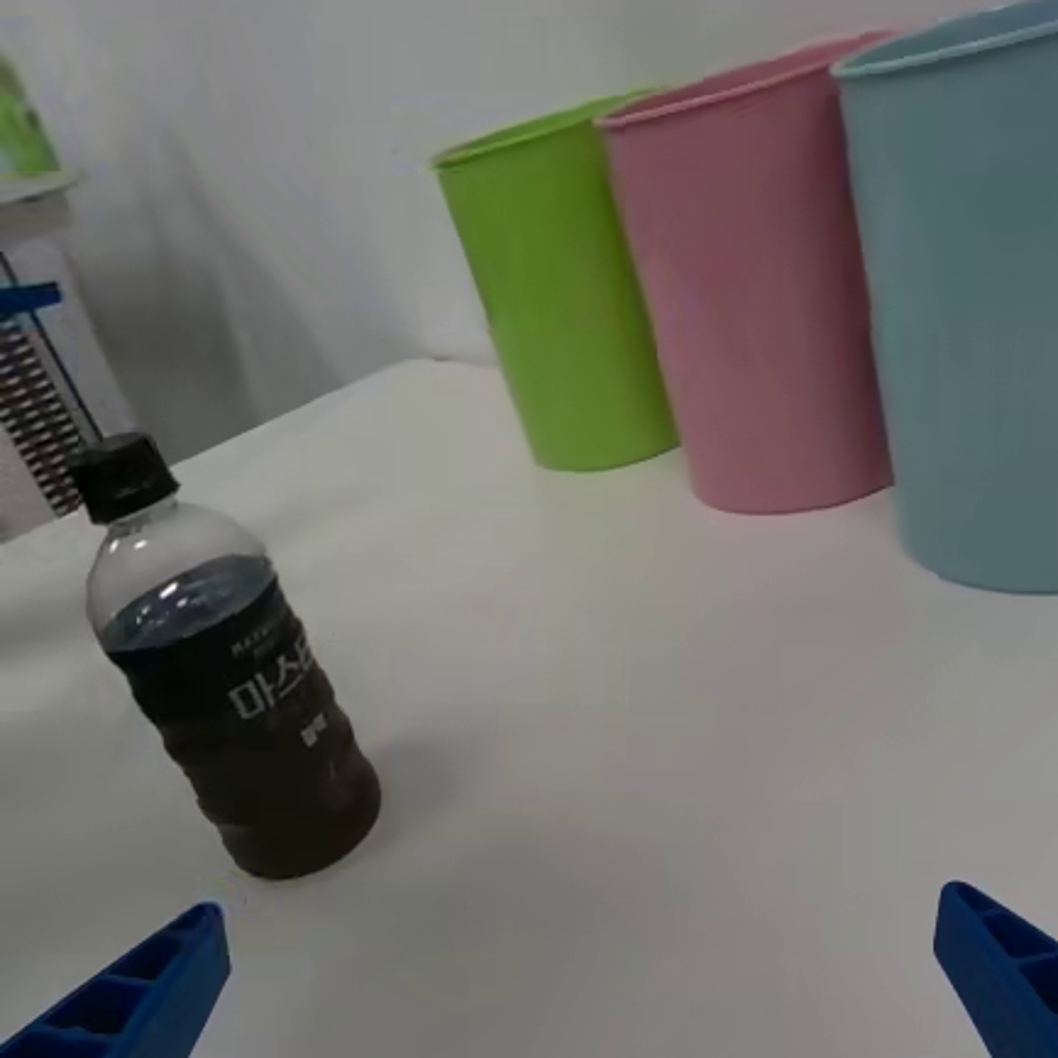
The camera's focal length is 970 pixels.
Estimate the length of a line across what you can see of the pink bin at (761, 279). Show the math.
Physical span ≈ 26.9 cm
Opposite edges: (741, 69), (832, 507)
Apparent span = sqrt((832 - 741)^2 + (507 - 69)^2) = 447 px
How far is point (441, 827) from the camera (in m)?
0.40
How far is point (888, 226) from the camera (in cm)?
38.9
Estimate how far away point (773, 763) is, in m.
0.38
